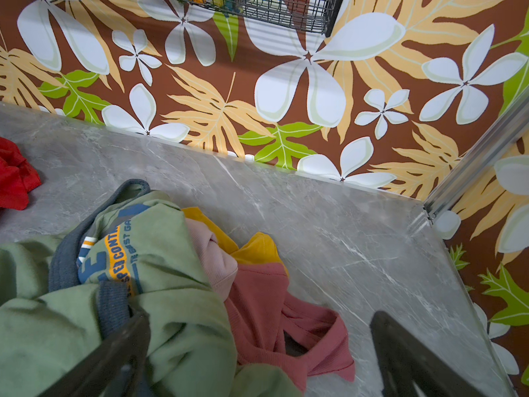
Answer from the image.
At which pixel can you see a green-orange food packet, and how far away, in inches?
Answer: green-orange food packet not visible
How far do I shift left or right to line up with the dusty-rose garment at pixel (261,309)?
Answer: right by 0.2 inches
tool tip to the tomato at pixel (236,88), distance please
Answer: can't see any tomato
